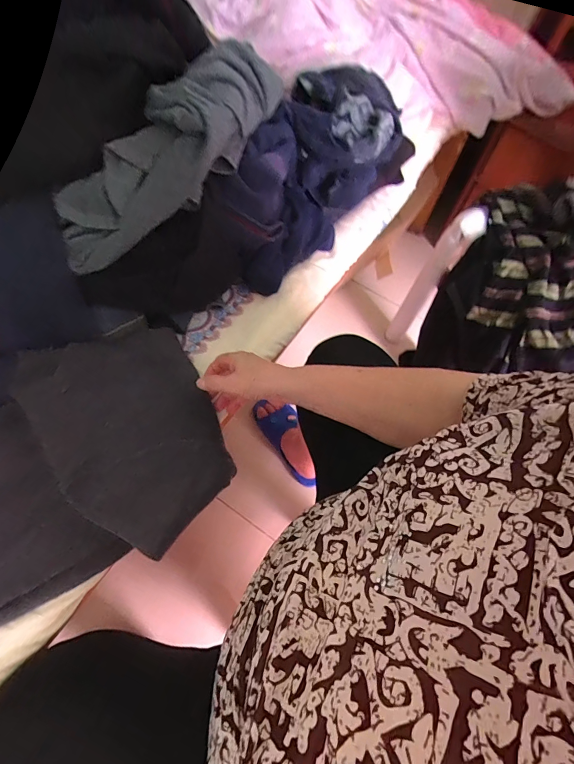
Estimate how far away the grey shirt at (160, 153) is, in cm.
47.6
